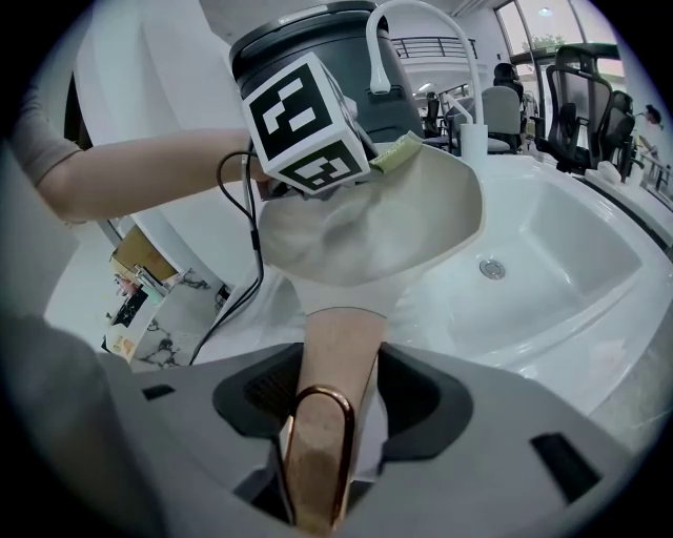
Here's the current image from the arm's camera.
camera distance: the pan at x=401, y=226 less than point x=449, y=224? Answer yes or no. -> No
Need the closer of point x=277, y=132 and point x=410, y=234 to the camera. -> Point x=277, y=132 is closest.
For this image, determine the depth of point x=315, y=192. Roughly is fine. -> Estimated at 6 inches.
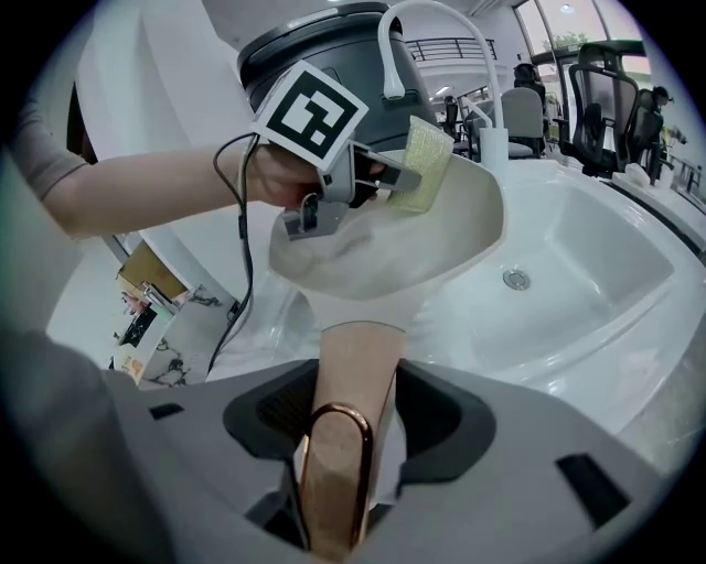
camera distance: the scrubber at x=421, y=165 less than point x=378, y=160? Answer yes or no. -> No
Need the closer of point x=293, y=224 and point x=278, y=248 to the camera. -> Point x=293, y=224 is closest.
For this image, determine the depth of point x=299, y=145. Roughly is fine. -> Estimated at 4 inches.
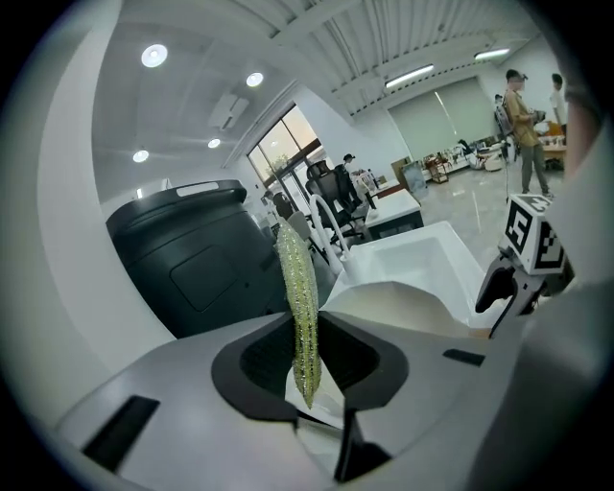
camera distance: the scrubber at x=299, y=308 less than point x=372, y=162? Answer yes or no. -> Yes
Need the closer of point x=247, y=138 and point x=268, y=269 to the camera. -> Point x=268, y=269 is closest.
For this image, determine the depth of point x=421, y=277. Roughly is fine. -> Estimated at 20 inches.
